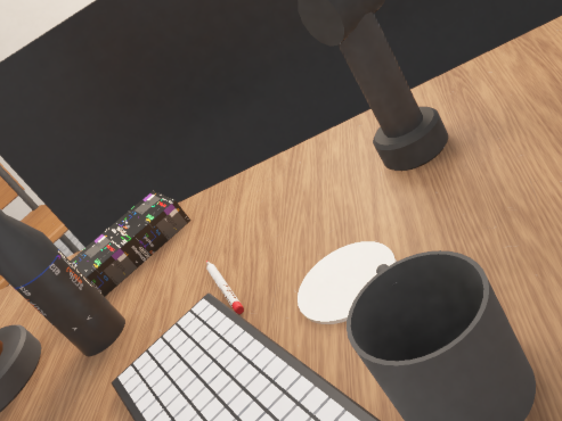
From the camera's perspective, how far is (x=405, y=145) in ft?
2.00

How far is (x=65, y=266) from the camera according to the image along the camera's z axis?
64.3cm

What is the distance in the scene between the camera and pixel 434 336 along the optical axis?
0.42 m

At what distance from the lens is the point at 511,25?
1031 millimetres

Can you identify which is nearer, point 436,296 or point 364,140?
point 436,296

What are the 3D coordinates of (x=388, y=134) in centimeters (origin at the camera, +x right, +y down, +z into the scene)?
(11.2, -7.9, 63.1)

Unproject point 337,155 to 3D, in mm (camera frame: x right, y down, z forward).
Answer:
(70, -68, 743)

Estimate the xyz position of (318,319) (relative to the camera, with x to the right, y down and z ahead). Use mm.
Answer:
(32, 93, 516)

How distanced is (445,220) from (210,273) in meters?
0.27

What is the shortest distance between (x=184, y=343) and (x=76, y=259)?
12.34 inches

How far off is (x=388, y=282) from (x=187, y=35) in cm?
79.9

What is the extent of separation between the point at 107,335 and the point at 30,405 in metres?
0.11

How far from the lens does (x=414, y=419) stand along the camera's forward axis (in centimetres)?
35.4

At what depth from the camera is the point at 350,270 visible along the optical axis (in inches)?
21.47

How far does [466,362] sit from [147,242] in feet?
1.80

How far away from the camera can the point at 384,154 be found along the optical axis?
63.1cm

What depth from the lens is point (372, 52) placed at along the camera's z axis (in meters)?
0.58

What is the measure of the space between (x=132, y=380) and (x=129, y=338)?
10.4 centimetres

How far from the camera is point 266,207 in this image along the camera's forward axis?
2.412 ft
